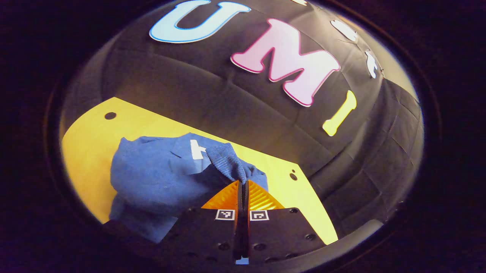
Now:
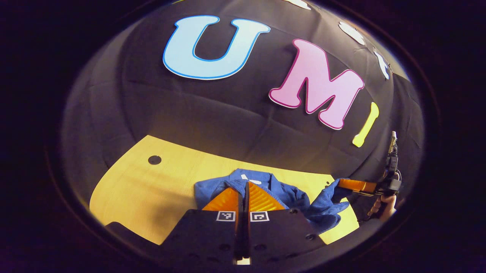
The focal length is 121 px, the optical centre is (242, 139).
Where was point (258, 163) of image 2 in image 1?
[215, 134]
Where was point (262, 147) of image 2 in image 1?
[219, 114]
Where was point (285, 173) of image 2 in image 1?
[244, 150]
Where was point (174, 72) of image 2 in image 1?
[153, 37]
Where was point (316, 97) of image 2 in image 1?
[281, 66]
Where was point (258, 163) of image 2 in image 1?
[214, 134]
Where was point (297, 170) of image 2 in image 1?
[259, 150]
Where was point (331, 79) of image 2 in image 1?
[301, 54]
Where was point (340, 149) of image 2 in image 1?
[308, 133]
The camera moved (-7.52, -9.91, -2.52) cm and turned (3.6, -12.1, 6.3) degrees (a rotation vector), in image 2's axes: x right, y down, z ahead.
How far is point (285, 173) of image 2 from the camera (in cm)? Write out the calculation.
Match in image 1: (244, 150)
Lens distortion: too large to triangulate
Depth ≈ 51.7 cm
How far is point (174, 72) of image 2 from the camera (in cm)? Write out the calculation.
Match in image 1: (153, 37)
Lens distortion: too large to triangulate
Depth ≈ 26.8 cm
